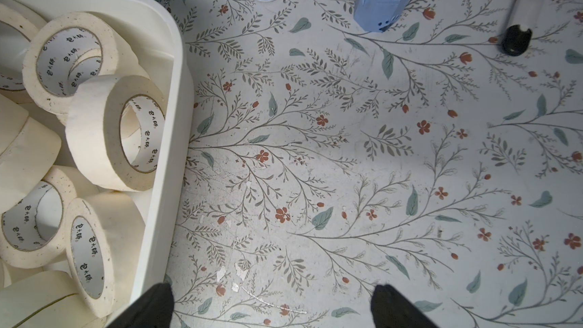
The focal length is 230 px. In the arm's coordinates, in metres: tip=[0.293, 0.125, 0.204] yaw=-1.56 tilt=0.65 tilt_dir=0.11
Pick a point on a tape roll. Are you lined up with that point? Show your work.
Tape roll: at (104, 235)
Where the gripper would land, going straight down: (287, 239)
Gap right in the image ~ -0.162 m
Gap up in the image ~ 0.011 m
Image right, in the arm's axes = (cos(yaw), sin(yaw)) = (cos(-1.56), sin(-1.56)) = (0.011, -1.000)
Image up, in the arm's axes = (-sin(yaw), cos(yaw)) = (1.000, 0.011)
Move = gap right * image right + gap up * image up = -0.162 * (0.011, -1.000) + 0.011 * (1.000, 0.011) = (0.009, 0.162) m
New position = tip + move = (0.293, 0.125) + (0.009, 0.162) = (0.302, 0.287) m
Distance to move = sqrt(0.009**2 + 0.162**2) = 0.162 m
Lined up (within 0.02 m)? 0.162 >= 0.02, so no
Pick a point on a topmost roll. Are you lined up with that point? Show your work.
Topmost roll: at (57, 67)
Where the gripper would land, going straight down: (287, 239)
Gap right in the image ~ -0.270 m
Gap up in the image ~ 0.187 m
Image right, in the arm's axes = (cos(yaw), sin(yaw)) = (cos(-1.56), sin(-1.56)) = (0.011, -1.000)
Image up, in the arm's axes = (-sin(yaw), cos(yaw)) = (1.000, 0.011)
Move = gap right * image right + gap up * image up = -0.270 * (0.011, -1.000) + 0.187 * (1.000, 0.011) = (0.184, 0.272) m
New position = tip + move = (0.293, 0.125) + (0.184, 0.272) = (0.477, 0.397) m
Distance to move = sqrt(0.184**2 + 0.272**2) = 0.328 m
Lined up (within 0.02 m)? 0.328 >= 0.02, so no
